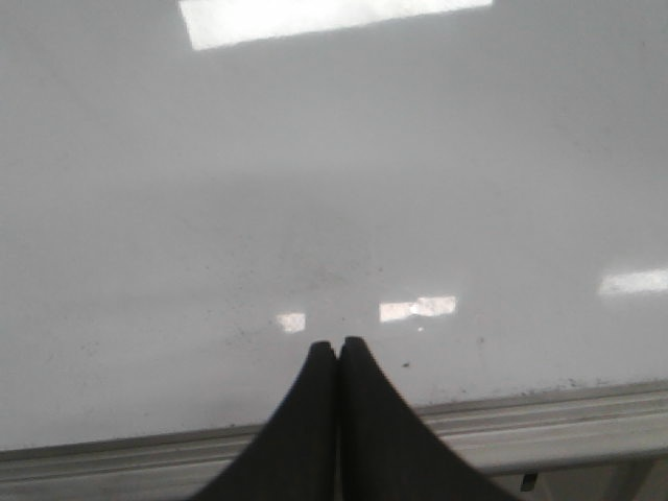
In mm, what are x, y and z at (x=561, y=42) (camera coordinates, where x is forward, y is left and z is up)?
(160, -69, 61)

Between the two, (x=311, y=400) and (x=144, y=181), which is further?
(x=144, y=181)

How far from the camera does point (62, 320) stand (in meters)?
0.166

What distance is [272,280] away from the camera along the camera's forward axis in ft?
0.543

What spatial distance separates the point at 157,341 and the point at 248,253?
41 millimetres

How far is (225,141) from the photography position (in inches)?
6.44

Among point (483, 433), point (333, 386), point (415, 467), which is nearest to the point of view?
point (415, 467)

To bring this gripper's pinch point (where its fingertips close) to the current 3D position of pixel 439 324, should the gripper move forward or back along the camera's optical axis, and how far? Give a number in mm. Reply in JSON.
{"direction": "forward", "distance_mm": 42}

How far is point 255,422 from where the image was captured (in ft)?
0.532

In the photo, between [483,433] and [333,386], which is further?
[483,433]

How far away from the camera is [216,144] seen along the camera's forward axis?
0.164m

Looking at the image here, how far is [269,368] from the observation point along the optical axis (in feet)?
0.542

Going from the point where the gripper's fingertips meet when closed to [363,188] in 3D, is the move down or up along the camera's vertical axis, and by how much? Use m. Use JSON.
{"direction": "up", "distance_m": 0.048}

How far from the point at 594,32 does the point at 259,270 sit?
128 millimetres

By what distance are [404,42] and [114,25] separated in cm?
9.3

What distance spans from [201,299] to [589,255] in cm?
12.2

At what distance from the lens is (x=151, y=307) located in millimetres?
165

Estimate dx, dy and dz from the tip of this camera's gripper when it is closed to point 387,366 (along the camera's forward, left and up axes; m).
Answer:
(0.043, -0.015, -0.008)

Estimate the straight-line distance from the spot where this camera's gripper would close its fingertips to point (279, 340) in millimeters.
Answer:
52

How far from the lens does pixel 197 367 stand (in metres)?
0.166

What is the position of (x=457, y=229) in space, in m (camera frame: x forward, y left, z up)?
(0.160, -0.037, 0.003)

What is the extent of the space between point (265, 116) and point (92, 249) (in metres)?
0.070

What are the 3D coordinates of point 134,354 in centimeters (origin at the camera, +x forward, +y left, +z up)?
(16.6, 6.6, -3.7)

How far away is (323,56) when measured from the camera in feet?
0.534

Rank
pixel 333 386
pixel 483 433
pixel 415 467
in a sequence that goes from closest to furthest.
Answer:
1. pixel 415 467
2. pixel 333 386
3. pixel 483 433

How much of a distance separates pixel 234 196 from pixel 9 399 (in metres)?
0.097

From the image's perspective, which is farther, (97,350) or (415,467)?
(97,350)
